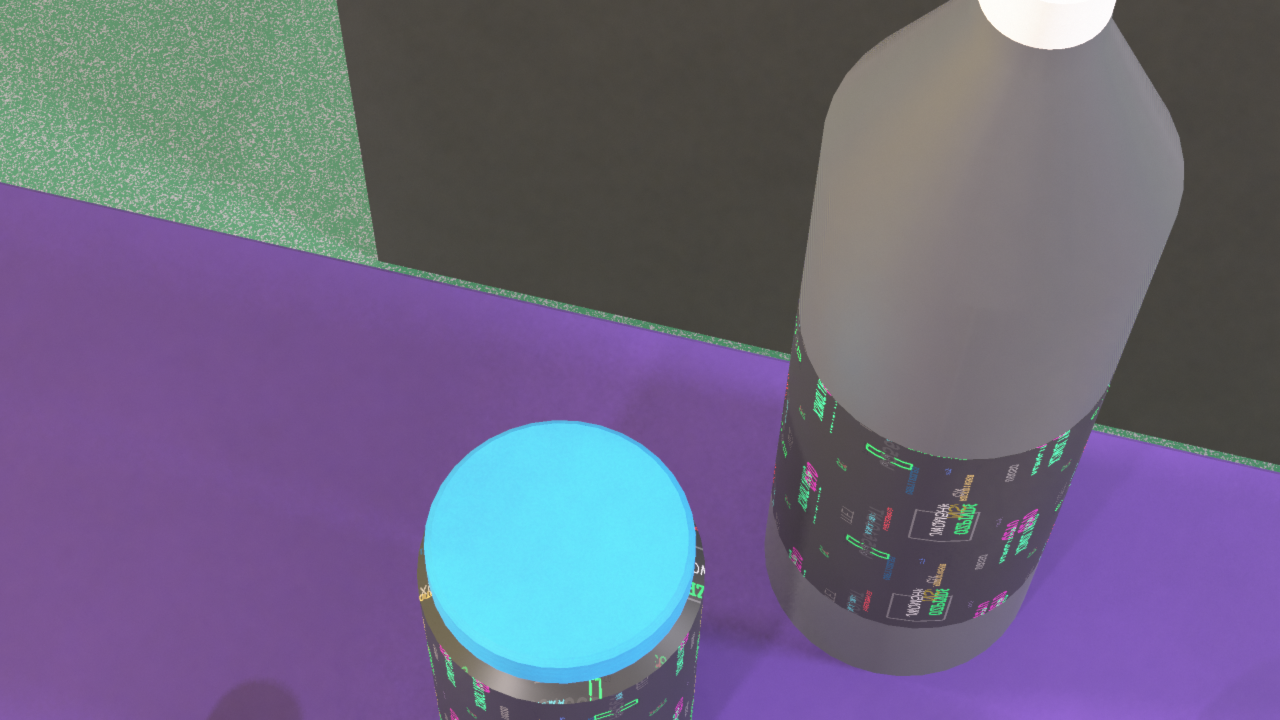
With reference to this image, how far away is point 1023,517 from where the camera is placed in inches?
25.87

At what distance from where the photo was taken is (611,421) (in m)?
0.791

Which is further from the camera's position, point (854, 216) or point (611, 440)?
point (611, 440)

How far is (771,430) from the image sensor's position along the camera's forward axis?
0.791 meters

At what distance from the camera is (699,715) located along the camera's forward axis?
74.1cm

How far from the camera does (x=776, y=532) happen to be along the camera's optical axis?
0.732 m

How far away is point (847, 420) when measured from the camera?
62.2 centimetres

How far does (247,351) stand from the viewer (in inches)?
31.60

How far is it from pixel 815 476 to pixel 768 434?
0.411 ft

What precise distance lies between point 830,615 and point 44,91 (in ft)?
3.375

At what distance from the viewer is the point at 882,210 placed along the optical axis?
0.546 metres

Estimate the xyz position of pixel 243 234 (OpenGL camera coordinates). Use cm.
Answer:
(-26.4, 8.3, -154.9)

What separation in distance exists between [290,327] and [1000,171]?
348mm

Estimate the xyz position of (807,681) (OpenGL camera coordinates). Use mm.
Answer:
(54, -103, -747)

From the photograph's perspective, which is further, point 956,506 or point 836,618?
point 836,618

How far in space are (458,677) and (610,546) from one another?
0.057 meters

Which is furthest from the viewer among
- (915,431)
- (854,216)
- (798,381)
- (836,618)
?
(836,618)

